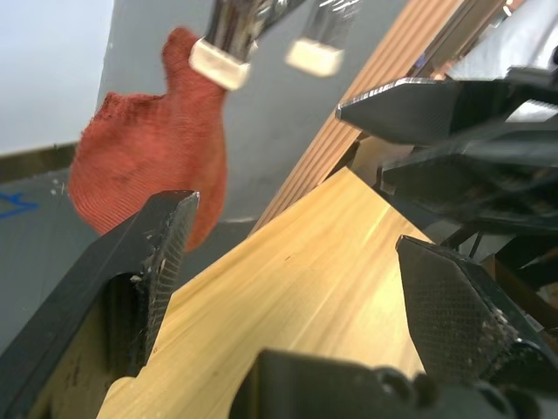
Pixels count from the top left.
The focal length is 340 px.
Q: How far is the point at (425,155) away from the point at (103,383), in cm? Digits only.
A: 9.6
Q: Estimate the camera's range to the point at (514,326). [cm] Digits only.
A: 6.4
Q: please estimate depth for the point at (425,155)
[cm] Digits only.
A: 9.8
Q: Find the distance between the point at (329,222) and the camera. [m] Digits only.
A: 0.392
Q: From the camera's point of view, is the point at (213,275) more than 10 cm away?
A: Yes
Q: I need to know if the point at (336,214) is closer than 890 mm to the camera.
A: Yes
